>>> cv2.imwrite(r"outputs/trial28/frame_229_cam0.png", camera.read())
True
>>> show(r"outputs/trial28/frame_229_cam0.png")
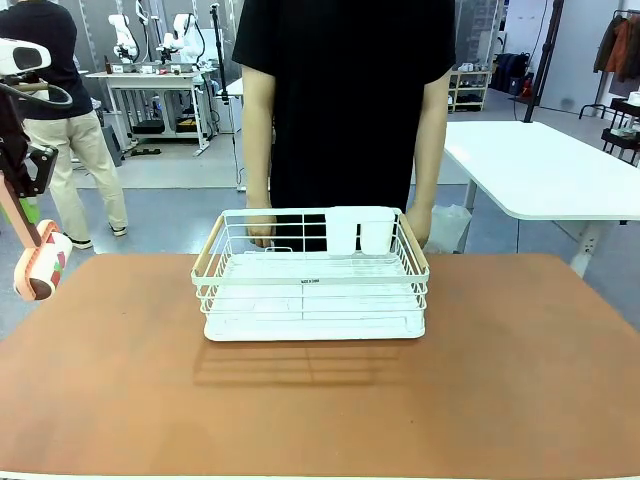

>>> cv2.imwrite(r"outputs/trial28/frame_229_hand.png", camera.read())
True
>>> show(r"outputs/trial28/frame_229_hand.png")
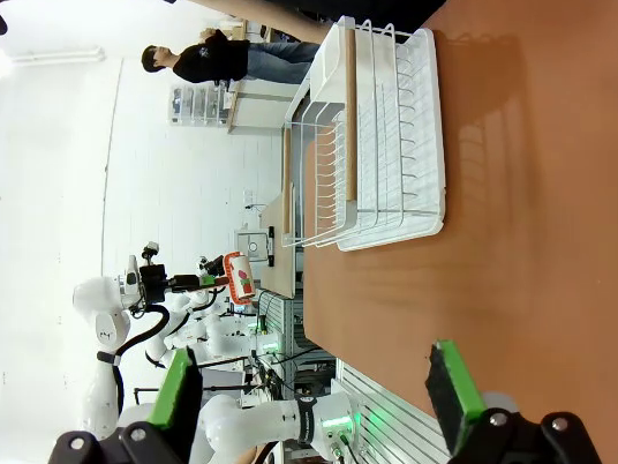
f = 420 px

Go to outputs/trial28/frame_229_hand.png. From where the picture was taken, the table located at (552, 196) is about 36.8 cm away.
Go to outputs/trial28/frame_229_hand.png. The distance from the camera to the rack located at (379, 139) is 81.9 cm.
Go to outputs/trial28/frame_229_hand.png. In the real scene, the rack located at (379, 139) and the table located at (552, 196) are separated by 48.6 cm, point to point.
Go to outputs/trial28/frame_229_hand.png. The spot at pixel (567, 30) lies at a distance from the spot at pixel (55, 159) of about 358.5 cm.
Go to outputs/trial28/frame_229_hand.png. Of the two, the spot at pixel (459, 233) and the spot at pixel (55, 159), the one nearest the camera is the spot at pixel (459, 233).
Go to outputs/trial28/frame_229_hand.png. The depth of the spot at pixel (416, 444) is 66.6 cm.
